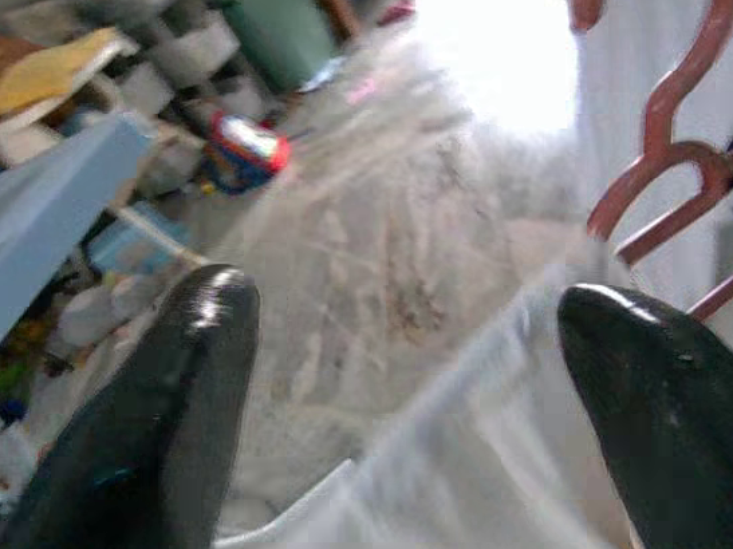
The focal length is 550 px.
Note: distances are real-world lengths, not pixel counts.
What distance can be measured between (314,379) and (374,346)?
0.150m

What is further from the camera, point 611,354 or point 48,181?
point 48,181

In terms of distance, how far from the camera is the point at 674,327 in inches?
2.93

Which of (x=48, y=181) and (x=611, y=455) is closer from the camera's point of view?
(x=611, y=455)

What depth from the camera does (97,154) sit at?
0.529 m

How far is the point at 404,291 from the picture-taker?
121.5 centimetres

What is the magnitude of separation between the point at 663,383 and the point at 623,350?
1.2 cm

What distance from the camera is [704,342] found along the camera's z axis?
2.79 inches

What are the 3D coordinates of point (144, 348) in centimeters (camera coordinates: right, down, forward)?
(-2.9, 1.0, 7.3)

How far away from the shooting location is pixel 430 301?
3.781 ft

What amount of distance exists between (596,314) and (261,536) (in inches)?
32.61

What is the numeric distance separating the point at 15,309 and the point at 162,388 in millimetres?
452

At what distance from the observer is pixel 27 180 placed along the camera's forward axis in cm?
58.1

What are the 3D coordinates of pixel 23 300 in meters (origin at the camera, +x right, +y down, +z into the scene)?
(-0.276, 0.021, 0.443)

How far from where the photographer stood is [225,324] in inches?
3.21

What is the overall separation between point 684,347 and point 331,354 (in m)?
1.146

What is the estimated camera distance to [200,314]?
7.9cm

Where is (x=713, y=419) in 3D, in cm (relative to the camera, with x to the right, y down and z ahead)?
(4.0, 1.7, 6.3)

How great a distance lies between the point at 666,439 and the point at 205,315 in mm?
64

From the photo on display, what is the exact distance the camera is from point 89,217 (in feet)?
1.679
